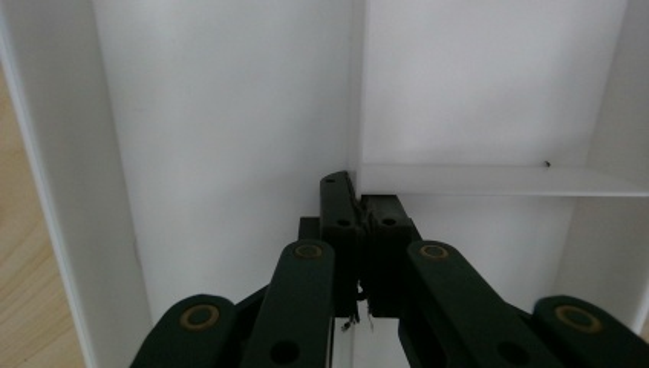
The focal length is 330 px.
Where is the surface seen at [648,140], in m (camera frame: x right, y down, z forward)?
(0.083, -0.011, 0.085)

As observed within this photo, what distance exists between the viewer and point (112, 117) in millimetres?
101

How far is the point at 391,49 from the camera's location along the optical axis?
0.311 feet

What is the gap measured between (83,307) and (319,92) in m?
0.090

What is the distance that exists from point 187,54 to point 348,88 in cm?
4.8

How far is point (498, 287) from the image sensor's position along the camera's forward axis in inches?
4.66

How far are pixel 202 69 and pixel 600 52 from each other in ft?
0.376

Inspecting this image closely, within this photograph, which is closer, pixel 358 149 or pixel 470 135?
pixel 358 149

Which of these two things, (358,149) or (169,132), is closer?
(358,149)

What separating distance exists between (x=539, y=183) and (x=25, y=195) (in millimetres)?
162

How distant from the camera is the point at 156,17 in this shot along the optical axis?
0.304 feet

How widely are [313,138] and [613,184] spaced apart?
8.5cm

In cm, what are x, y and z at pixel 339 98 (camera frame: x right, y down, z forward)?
(0.4, -2.5, 9.9)

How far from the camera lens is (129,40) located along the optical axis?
0.095 meters

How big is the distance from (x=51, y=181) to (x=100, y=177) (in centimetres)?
1.6

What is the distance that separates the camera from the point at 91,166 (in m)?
0.093

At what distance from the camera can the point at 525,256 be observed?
4.50 inches

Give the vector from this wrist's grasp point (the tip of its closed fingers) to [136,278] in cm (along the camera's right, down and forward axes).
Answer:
(-7.5, 2.5, 0.2)

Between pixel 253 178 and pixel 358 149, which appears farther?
pixel 253 178

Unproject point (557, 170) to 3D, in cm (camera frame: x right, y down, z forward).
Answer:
(7.2, -0.4, 10.2)

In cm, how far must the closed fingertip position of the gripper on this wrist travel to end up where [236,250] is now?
4.3

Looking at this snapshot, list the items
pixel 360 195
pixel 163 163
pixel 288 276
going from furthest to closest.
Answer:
pixel 163 163
pixel 360 195
pixel 288 276

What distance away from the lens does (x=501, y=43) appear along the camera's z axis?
0.307ft

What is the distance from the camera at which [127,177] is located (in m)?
0.107

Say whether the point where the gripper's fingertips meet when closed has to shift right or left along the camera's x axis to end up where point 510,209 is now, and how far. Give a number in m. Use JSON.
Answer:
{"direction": "right", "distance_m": 0.052}

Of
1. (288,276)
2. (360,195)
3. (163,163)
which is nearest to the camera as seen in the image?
(288,276)

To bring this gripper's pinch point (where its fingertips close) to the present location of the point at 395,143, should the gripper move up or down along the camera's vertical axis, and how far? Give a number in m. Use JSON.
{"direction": "up", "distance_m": 0.020}
